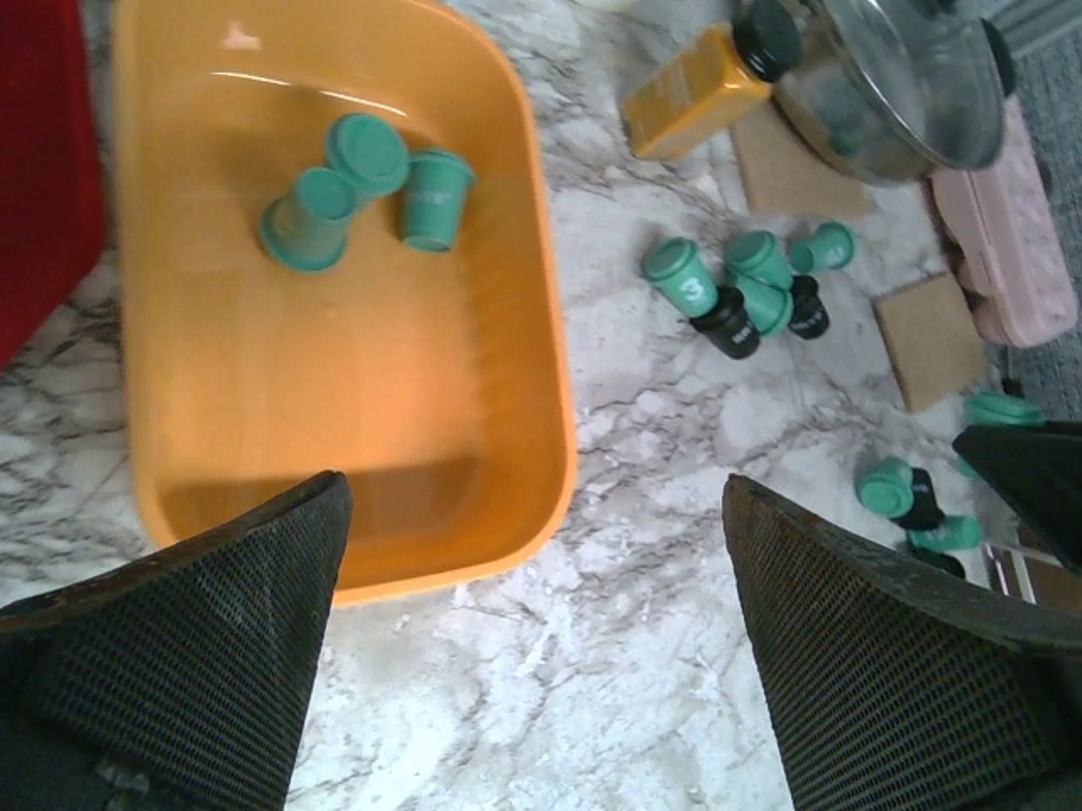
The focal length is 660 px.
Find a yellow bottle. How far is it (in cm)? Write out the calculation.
Location: (722, 76)
Edges: (687, 49), (736, 117)
Size in the image = sqrt((736 - 687)^2 + (117 - 49)^2) = 84 px
Real size ≈ 4.8 cm
Distance from the camera = focal length * real size / size in the image = 660 * 4.8 / 84 = 37.7 cm
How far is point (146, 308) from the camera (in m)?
0.205
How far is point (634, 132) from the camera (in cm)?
42.0
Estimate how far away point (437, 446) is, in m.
0.314
